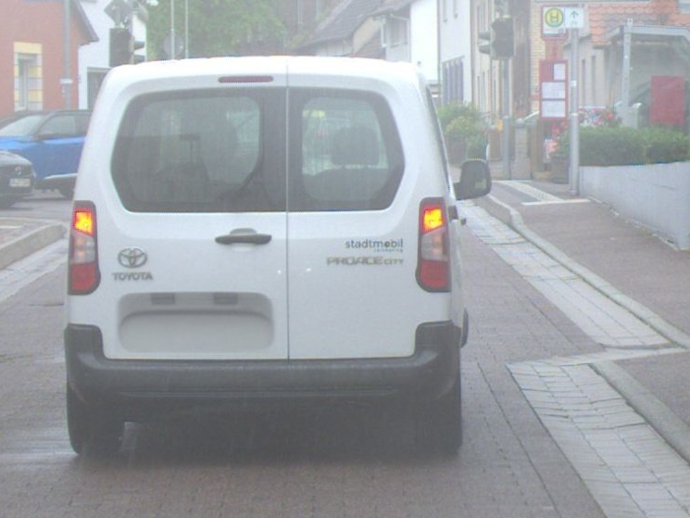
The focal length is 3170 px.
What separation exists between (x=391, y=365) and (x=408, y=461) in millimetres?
659

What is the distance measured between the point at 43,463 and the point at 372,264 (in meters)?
1.81

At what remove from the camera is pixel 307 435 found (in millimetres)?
13472

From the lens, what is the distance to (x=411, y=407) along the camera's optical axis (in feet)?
44.3

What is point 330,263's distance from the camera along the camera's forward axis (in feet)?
44.3

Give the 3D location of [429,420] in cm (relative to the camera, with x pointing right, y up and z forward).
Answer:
(37, -70, 1398)

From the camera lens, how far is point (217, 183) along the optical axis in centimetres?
1358

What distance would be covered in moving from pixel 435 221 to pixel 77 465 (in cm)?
187

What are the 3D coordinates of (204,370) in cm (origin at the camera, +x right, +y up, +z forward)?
(-60, -47, 1355)

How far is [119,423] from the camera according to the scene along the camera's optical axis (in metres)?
13.6

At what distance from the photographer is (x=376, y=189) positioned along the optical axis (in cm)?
1352

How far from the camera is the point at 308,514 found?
40.6 feet

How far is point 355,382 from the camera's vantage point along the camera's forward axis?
13470mm

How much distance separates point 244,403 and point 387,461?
31.5 inches

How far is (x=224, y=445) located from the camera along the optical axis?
1367 centimetres

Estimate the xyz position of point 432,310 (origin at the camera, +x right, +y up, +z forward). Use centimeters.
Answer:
(37, -22, 1352)

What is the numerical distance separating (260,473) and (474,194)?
1.53m

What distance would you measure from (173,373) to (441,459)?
1205 mm
